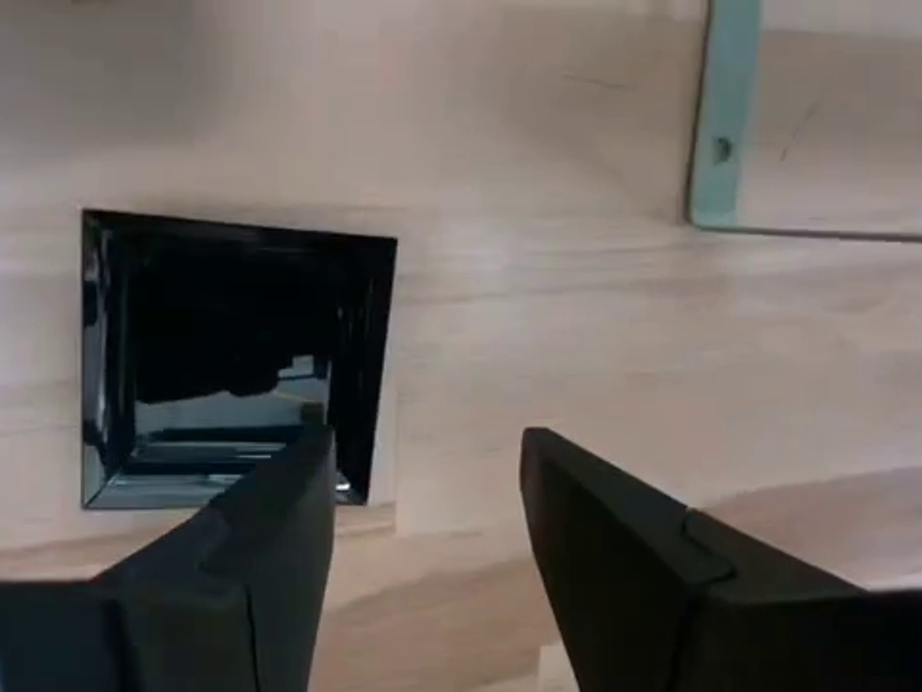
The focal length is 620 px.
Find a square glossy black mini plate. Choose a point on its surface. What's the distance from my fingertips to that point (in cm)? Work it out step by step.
Where the fingertips would meet: pixel (440, 460), depth ≈ 11.0 cm
Square glossy black mini plate: pixel (235, 310), depth ≈ 14.6 cm
Forward = object depth − fingertip depth = 14.6 − 11.0 = 3.6 cm
Right of the fingertips ≈ -4.5 cm
Down from the fingertips ≈ -2.9 cm
Straight-line distance = √(forward² + right² + down²) = √(3.6² + (-4.5)² + (-2.9)²) = 6.5 cm
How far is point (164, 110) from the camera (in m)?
0.13
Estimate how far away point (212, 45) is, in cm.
13.2
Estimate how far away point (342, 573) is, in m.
0.17
